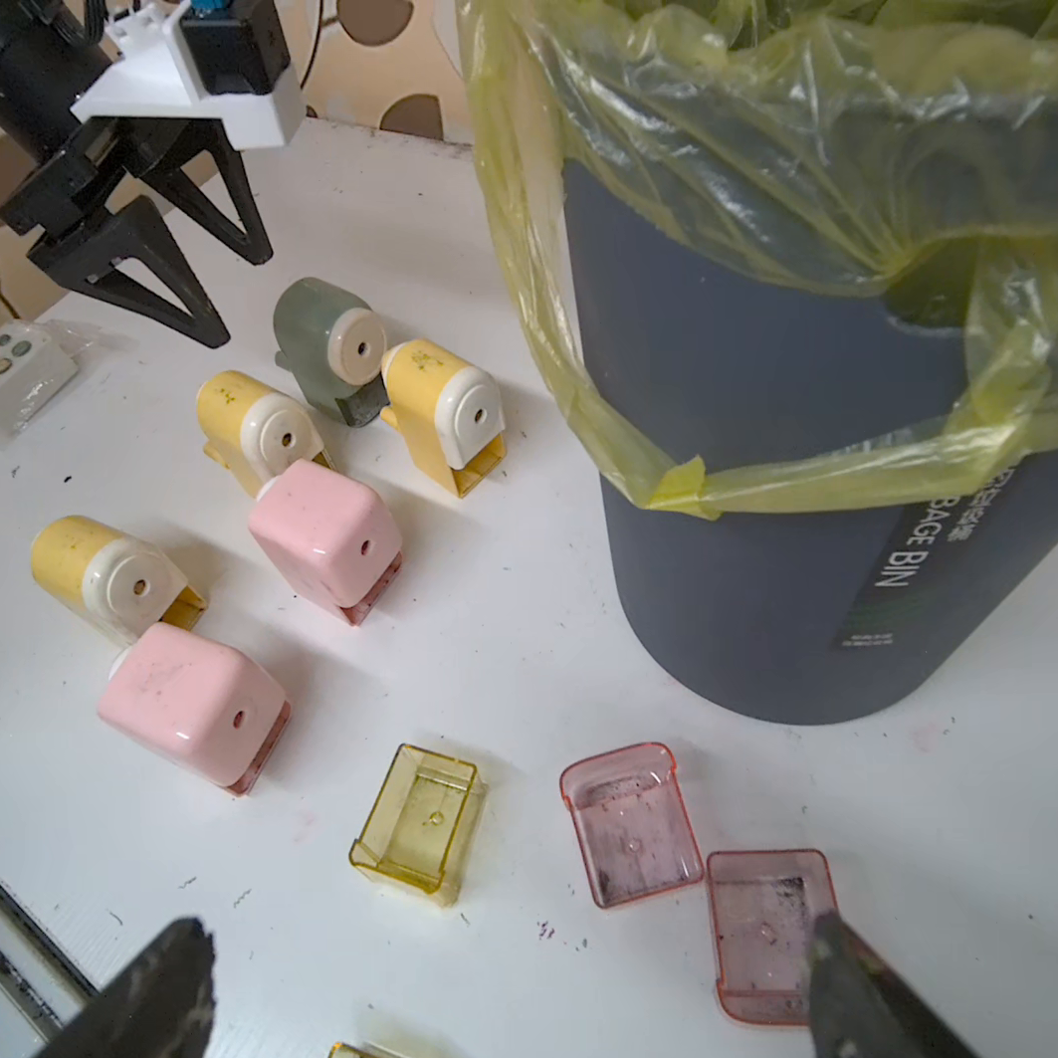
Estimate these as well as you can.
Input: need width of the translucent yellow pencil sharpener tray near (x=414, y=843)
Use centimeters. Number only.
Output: 5.3
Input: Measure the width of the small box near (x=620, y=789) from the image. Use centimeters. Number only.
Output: 5.4
